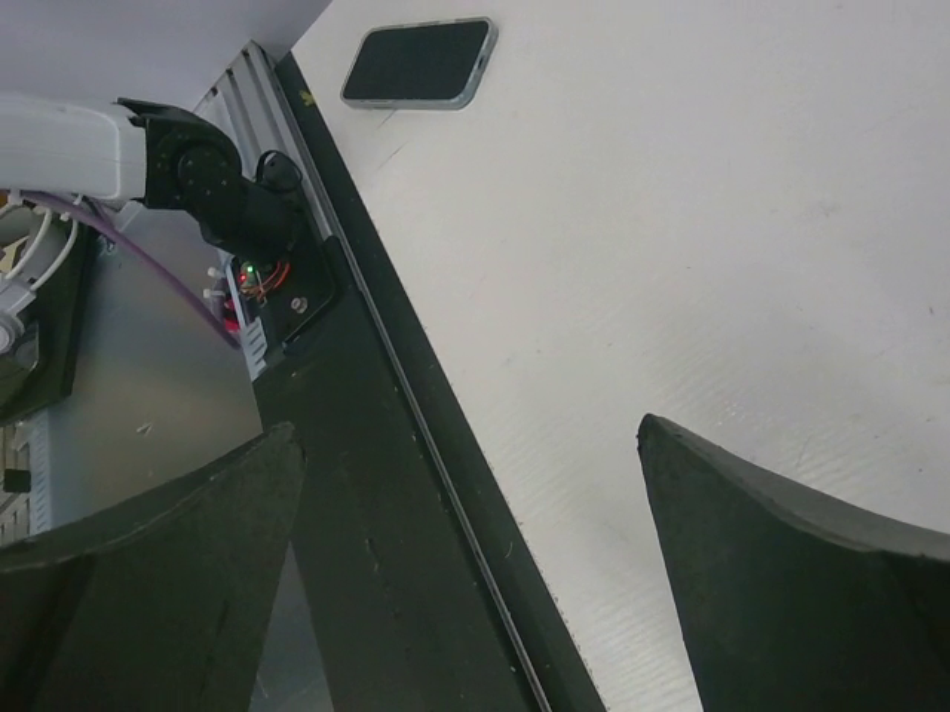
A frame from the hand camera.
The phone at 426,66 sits 41.2 cm from the gripper's fingertips.
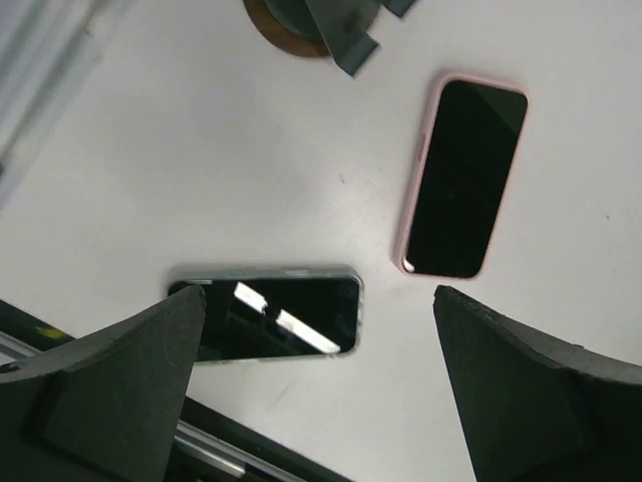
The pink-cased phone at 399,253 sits 16.7 cm from the gripper's fingertips.
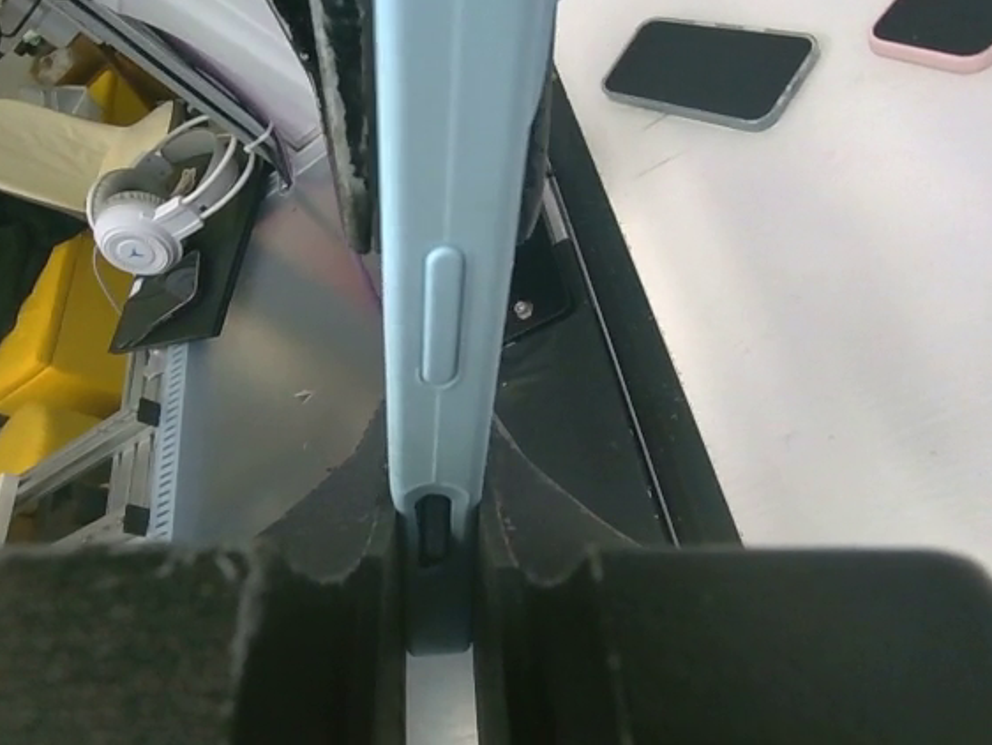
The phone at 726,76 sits 44.4 cm from the gripper's fingertips.
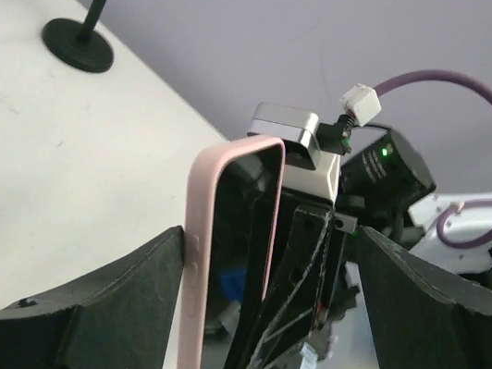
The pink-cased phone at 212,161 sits 3.8 cm from the gripper's fingertips.
